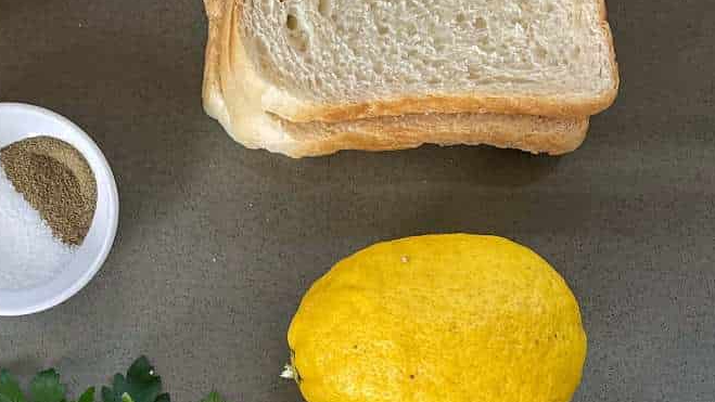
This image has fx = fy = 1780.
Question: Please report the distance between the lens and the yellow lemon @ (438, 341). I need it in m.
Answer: 0.486 meters

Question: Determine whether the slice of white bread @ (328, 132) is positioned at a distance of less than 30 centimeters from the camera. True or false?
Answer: false

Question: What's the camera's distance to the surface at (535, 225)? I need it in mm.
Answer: 549 millimeters

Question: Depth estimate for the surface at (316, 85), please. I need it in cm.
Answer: 52.1 centimeters

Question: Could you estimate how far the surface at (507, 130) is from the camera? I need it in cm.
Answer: 53.1 centimeters

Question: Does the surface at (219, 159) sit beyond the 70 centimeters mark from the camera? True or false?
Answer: false

